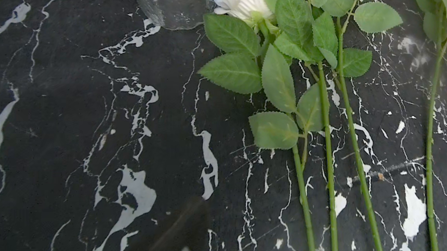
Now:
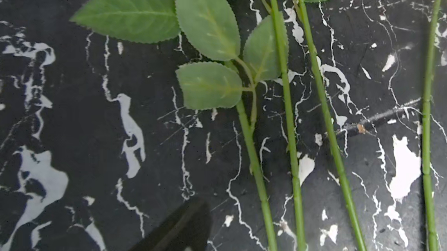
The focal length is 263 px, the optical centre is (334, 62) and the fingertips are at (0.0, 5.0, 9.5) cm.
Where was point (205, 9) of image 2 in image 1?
[279, 74]
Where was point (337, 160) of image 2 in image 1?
[366, 199]
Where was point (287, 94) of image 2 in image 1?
[328, 143]
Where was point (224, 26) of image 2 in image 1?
[288, 87]
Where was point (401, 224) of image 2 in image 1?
out of view
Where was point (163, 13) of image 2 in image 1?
[253, 74]
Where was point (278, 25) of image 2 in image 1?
[323, 90]
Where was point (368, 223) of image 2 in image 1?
out of view
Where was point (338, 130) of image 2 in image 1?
[365, 175]
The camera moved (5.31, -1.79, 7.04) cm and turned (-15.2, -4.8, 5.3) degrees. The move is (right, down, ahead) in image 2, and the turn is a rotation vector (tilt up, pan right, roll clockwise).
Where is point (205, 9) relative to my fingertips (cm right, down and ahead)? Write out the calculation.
Match in image 1: (279, 74)
Lens distortion: small
Corrected for the turn = (279, 74) rotated by (15.2, 4.8, -5.3) degrees = (299, 8)
Disparity in x = 299 - 205 = 94 px
Pixels from centre = 299 - 334 = -35 px
Depth = (focal length × move right - pixels from centre × move ahead) / disparity = (263 × 5.31 - (-35) × 7.04) / 94 = (1396.53 - (-246.4)) / 94 = 1642.93 / 94 = 17.5 cm
Right of the camera ≈ -8.6 cm
Down from the camera ≈ -3.3 cm
From the fingertips = (right, down, depth) - fingertips = (-8.6, -3.3, 17.5) - (0.0, 5.0, 9.5) = (-8.6, -8.3, 8.0) cm
Would closing now pinch that exact spot? no
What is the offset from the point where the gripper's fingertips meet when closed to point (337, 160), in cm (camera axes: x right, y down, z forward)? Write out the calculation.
Match in image 1: (366, 199)
Lens distortion: small
Corrected for the turn = (366, 199) rotated by (15.2, 4.8, -5.3) degrees = (393, 117)
Disparity in x = 393 - 337 = 56 px
Pixels from centre = 393 - 334 = 59 px
Depth = (focal length × move right - pixels from centre × move ahead) / disparity = (263 × 5.31 - 59 × 7.04) / 56 = (1396.53 - 415.36) / 56 = 981.17 / 56 = 17.5 cm
Right of the camera ≈ 0.2 cm
Down from the camera ≈ 6.2 cm
From the fingertips = (right, down, depth) - fingertips = (0.2, 6.2, 17.5) - (0.0, 5.0, 9.5) = (0.2, 1.2, 8.0) cm
Would closing now pinch that exact spot? no
